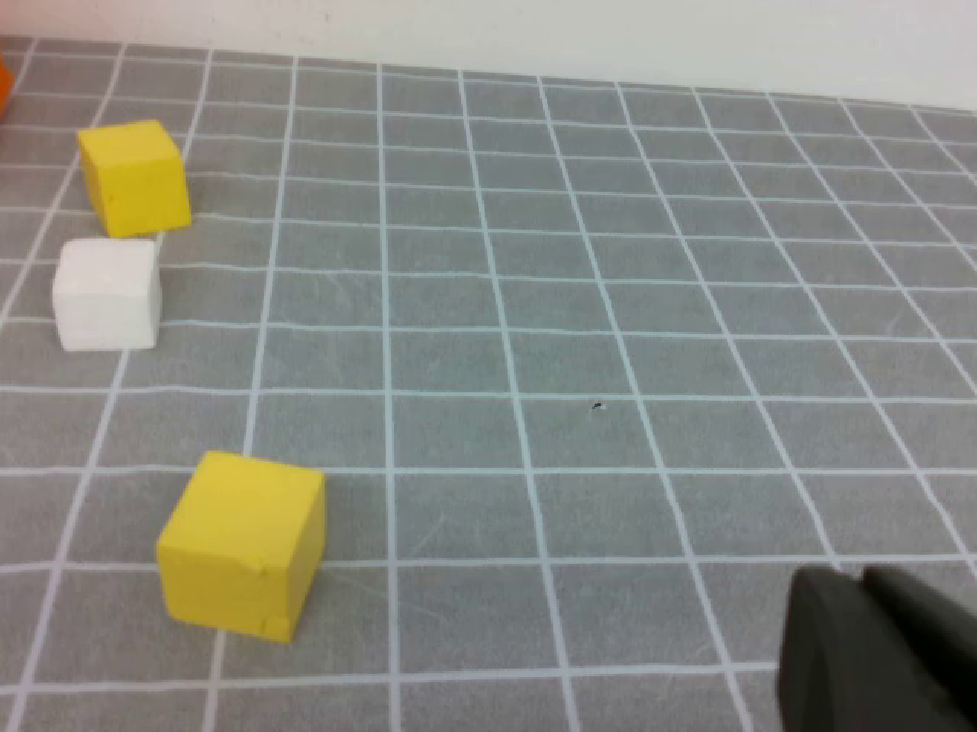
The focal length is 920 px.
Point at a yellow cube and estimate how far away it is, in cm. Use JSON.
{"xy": [241, 540], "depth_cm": 24.4}
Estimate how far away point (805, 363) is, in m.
0.386
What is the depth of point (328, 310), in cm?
37.5
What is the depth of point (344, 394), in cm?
34.0
